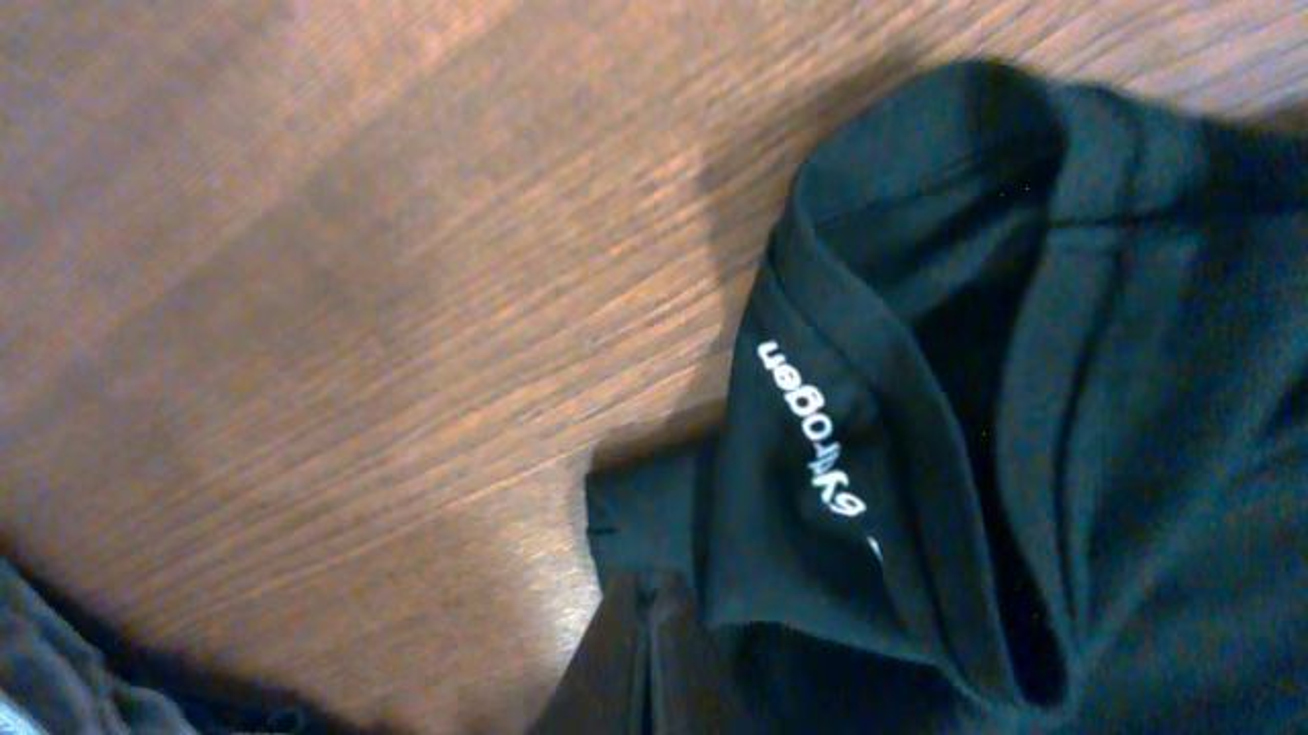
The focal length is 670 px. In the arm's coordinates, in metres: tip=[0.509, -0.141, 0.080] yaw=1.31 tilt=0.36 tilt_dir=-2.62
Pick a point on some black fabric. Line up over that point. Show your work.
Black fabric: pixel (1029, 299)
Where the gripper would land: (728, 444)
Gap right in the image ≈ 0.063 m
Gap up in the image ≈ 0.040 m
Image right, in the arm's axes = (cos(yaw), sin(yaw)) = (cos(1.31), sin(1.31)) = (0.258, 0.966)
Image up, in the arm's axes = (-sin(yaw), cos(yaw)) = (-0.966, 0.258)
Move = gap right × image right + gap up × image up = 0.063 × (0.258, 0.966) + 0.040 × (-0.966, 0.258) = (-0.022, 0.071) m
New position = tip + move = (0.509, -0.141) + (-0.022, 0.071) = (0.487, -0.070) m
Distance to move = √((-0.022)² + 0.071²) = 0.074 m
Lined up before the move (within 0.02 m)? 0.074 ≥ 0.02, so no
